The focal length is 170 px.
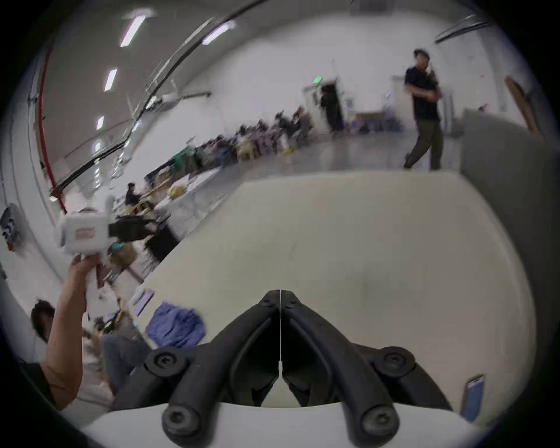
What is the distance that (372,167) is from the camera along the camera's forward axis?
7.858 feet

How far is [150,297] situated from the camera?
2.171 ft

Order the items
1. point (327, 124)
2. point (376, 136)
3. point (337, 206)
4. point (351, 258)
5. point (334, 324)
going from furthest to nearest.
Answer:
point (327, 124), point (376, 136), point (337, 206), point (351, 258), point (334, 324)

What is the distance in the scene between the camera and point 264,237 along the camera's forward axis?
821 mm

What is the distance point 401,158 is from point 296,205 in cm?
286.3

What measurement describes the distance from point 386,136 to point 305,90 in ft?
12.913

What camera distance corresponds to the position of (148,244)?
1517mm

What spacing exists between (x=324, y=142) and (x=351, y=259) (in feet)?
17.369

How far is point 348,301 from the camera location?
1.444 ft

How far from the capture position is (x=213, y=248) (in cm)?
88.3

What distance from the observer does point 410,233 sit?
547mm

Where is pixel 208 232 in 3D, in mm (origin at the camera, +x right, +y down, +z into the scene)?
(-485, 58, 1055)

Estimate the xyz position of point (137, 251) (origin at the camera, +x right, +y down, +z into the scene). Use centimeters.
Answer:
(-266.4, 50.6, 234.1)

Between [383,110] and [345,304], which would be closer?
[345,304]

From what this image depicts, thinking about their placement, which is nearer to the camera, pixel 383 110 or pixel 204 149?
pixel 383 110

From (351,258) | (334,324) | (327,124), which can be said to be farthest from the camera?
(327,124)

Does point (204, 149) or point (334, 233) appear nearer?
point (334, 233)

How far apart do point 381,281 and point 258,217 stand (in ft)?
2.460

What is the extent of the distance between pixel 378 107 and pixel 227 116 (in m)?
7.289

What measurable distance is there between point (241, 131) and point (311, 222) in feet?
17.712

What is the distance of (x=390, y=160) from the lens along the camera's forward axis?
248.1cm

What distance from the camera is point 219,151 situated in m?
5.818

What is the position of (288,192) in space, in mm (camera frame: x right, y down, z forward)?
(64, -227, 1167)
